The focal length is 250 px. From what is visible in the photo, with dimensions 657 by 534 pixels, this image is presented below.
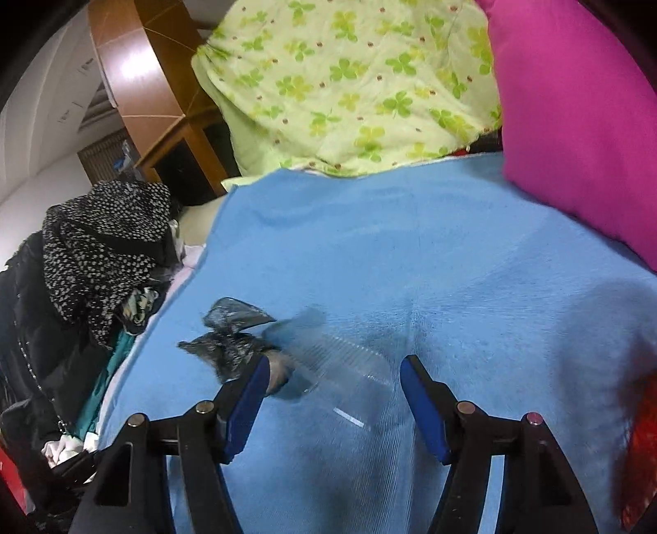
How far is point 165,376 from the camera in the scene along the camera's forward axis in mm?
305

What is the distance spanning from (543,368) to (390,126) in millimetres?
738

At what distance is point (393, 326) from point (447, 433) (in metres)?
0.159

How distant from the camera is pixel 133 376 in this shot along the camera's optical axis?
342 millimetres

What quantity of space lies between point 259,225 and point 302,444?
1.582ft

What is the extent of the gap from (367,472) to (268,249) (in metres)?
0.408

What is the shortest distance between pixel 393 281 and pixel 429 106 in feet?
2.173

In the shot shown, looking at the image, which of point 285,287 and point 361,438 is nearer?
point 361,438

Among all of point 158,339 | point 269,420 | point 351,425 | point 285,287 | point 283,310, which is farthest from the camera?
point 158,339

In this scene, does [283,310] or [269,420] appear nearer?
[269,420]

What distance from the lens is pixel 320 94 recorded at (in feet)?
2.223

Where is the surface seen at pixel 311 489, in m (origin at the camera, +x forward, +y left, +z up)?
(0.142, 0.016, -0.145)

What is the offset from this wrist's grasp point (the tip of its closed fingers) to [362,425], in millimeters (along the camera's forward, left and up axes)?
(38, -21, -64)

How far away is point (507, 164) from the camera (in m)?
0.314

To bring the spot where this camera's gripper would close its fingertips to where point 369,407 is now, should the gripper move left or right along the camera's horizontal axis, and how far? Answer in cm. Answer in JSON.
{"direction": "right", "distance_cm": 2.7}

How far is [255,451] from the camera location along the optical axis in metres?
0.180

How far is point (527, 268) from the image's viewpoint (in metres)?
0.202

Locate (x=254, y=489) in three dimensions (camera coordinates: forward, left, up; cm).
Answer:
(15.2, 6.4, -16.3)

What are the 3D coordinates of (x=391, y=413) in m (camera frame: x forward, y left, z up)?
(0.166, -0.043, -0.090)

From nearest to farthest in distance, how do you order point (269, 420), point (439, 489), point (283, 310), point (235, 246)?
1. point (439, 489)
2. point (269, 420)
3. point (283, 310)
4. point (235, 246)

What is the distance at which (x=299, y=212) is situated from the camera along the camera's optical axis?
51.4 cm

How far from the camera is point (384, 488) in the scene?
12.6 centimetres

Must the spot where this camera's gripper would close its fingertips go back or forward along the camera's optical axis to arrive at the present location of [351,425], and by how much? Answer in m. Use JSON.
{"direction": "forward", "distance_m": 0.042}

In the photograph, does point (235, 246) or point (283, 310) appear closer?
point (283, 310)

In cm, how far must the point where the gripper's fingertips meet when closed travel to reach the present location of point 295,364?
11.7

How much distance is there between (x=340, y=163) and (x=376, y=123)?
0.586 feet

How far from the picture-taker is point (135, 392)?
1.010 feet
